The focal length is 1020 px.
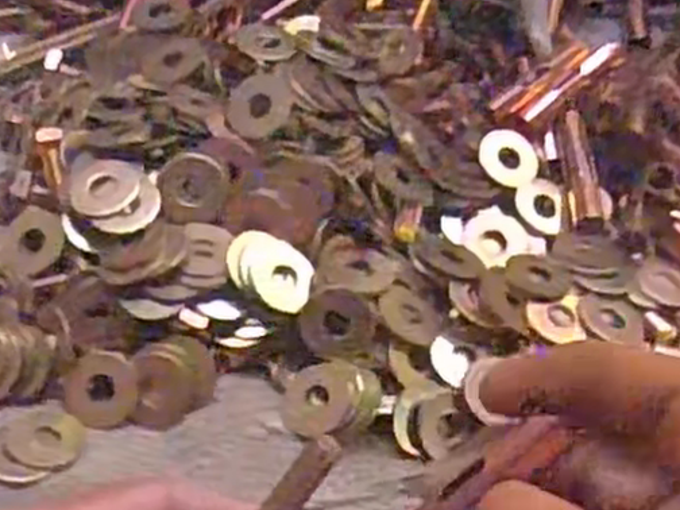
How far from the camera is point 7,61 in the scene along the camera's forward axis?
0.37 meters

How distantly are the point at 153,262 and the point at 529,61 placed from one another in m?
0.15

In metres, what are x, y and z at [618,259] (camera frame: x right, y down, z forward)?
(0.089, 0.001, 0.323)

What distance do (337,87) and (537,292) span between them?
0.304ft

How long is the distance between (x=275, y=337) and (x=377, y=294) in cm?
3.2

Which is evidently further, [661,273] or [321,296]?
[661,273]

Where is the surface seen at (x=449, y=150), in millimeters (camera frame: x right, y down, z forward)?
(37, -35, 343)

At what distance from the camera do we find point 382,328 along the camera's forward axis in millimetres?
297

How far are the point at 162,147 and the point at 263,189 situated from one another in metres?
0.03

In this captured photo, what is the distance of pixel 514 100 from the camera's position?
353mm

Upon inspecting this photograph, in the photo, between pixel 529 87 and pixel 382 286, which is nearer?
pixel 382 286

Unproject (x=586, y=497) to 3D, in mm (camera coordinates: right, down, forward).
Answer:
(54, 53, 223)

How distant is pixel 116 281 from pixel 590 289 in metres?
0.14

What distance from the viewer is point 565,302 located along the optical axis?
1.012 feet

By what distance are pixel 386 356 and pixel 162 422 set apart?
0.07 metres

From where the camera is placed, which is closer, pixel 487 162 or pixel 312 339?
pixel 312 339

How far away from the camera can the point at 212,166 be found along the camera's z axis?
1.016 ft

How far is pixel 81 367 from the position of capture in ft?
0.96

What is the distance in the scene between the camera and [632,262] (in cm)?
32.4

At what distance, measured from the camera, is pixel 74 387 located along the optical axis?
293 millimetres

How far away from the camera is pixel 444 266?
31.1 cm
